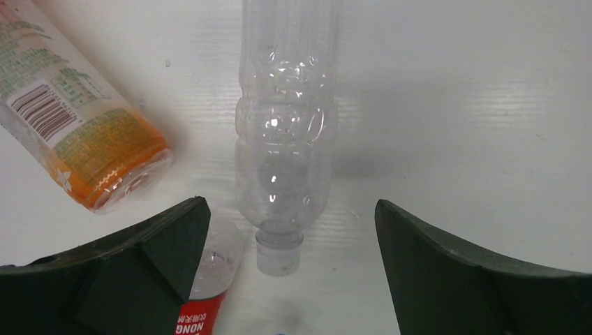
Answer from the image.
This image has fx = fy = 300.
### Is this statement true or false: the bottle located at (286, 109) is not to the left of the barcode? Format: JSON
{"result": "true"}

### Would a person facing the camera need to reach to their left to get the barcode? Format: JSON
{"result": "no"}

